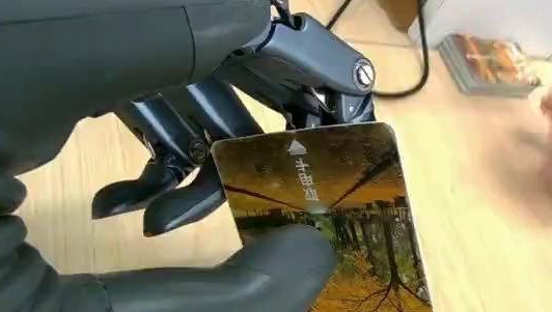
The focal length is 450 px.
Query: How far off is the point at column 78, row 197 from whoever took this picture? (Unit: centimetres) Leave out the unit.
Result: 22.4
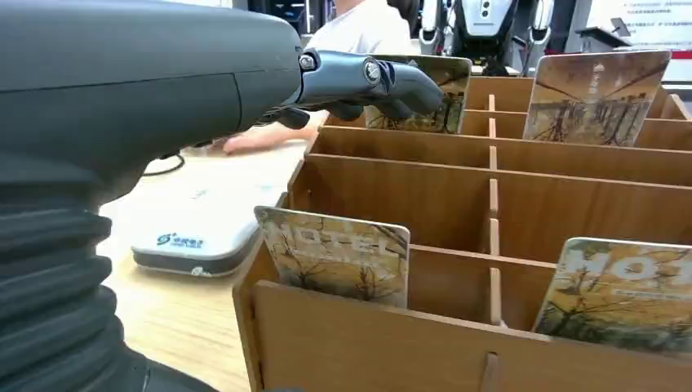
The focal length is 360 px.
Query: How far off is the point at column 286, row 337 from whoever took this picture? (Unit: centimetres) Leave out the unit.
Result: 15.1
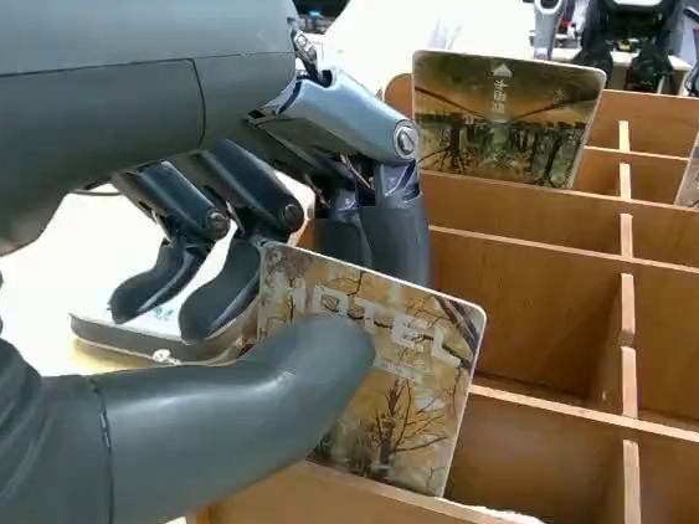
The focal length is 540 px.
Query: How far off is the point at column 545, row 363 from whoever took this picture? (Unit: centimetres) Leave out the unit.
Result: 17.9
